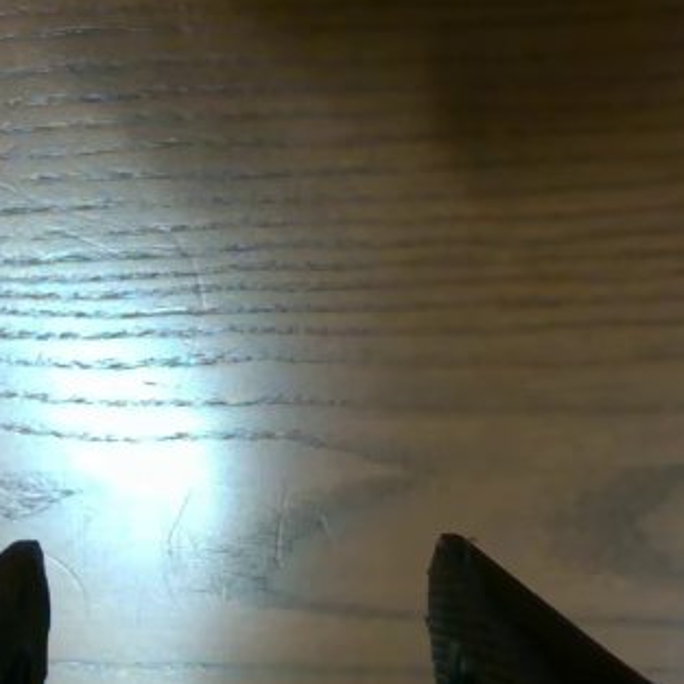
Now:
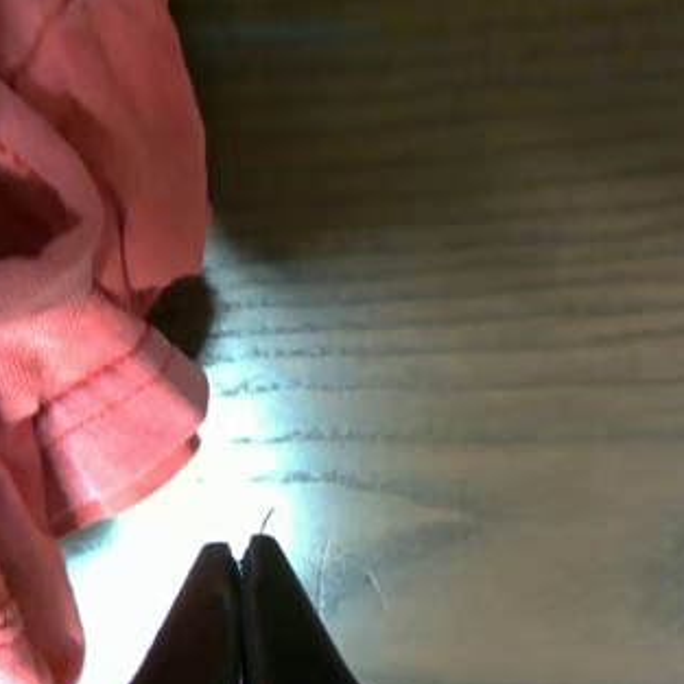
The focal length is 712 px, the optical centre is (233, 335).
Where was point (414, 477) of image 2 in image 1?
[364, 438]
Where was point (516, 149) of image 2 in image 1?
[465, 166]
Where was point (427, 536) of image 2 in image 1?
[373, 487]
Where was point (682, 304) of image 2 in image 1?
[596, 301]
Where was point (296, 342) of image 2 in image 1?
[268, 321]
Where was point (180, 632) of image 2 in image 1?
on the gripper
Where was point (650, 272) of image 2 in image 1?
[570, 273]
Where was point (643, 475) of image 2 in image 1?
[556, 440]
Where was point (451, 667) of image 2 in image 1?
[388, 596]
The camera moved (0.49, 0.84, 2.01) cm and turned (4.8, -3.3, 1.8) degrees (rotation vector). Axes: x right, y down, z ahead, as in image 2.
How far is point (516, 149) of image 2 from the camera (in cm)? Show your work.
In image 1: (465, 166)
Lens distortion: small
Without the rotation = (465, 166) rotated by (-4.8, 3.3, -1.8) degrees = (502, 217)
Disparity in y = 217 - 149 = 68 px
Pixels from centre = 217 - 335 = -118 px
Depth = (focal length * move down - pixels from centre * move ahead) / disparity = (712 * 0.84 - (-118) * 2.01) / 68 = (598.08 - (-237.18)) / 68 = 835.26 / 68 = 12.3 cm
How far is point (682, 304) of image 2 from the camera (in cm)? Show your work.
In image 1: (596, 301)
Lens distortion: small
Without the rotation = (596, 301) rotated by (-4.8, 3.3, -1.8) degrees = (648, 348)
Disparity in y = 348 - 304 = 44 px
Pixels from centre = 348 - 335 = 13 px
Depth = (focal length * move down - pixels from centre * move ahead) / disparity = (712 * 0.84 - 13 * 2.01) / 44 = (598.08 - 26.13) / 44 = 571.95 / 44 = 13.0 cm
